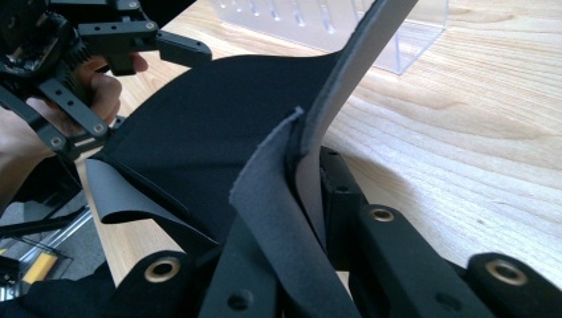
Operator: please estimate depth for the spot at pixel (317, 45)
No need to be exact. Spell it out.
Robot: Eleven inches.
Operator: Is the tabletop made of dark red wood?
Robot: No, the tabletop is a light, pale wood colour.
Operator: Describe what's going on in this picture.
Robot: A gripper in the foreground is holding a folded edge of a flexible sheet that is black on one side and grey on the other, over a light wooden table. Another black mechanical device, with a person's hand at it, is at the upper left. A clear plastic holder with slots stands at the back of the table.
